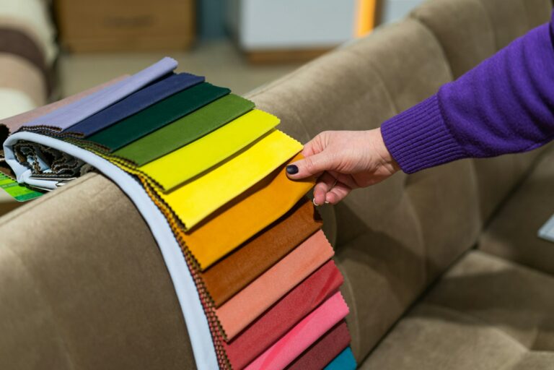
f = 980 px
What is the length of the lavender fabric swatch near (103, 97) at its widest or tallest, whichever is longer (m)? Answer: 0.21
dist the orange fabric swatch near (244, 216) to the dark green fabric swatch near (157, 115) (m)? Answer: 0.17
